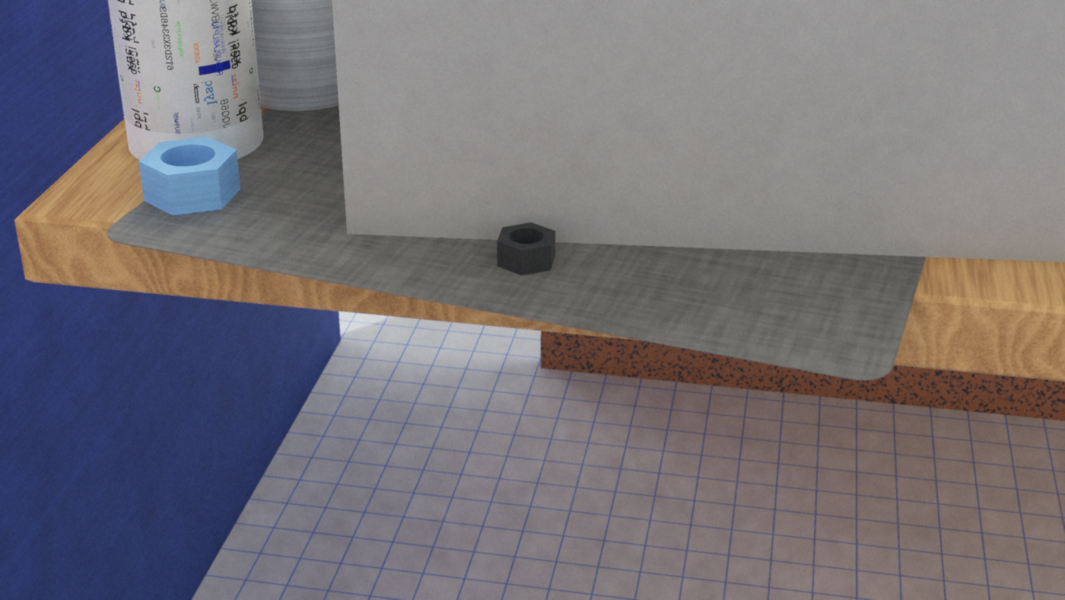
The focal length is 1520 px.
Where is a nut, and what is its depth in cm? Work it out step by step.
Position in the image: (189, 176)
Edges: (141, 181), (238, 170)
Size in pixels = √((238 - 141)² + (181 - 170)²) = 98 px
Actual size ≈ 3.6 cm
Distance from the camera = focal length × actual size / size in pixels = 1520 × 3.6 / 98 = 55.8 cm
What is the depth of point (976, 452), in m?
1.832
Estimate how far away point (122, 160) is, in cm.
61.9
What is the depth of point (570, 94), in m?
0.527
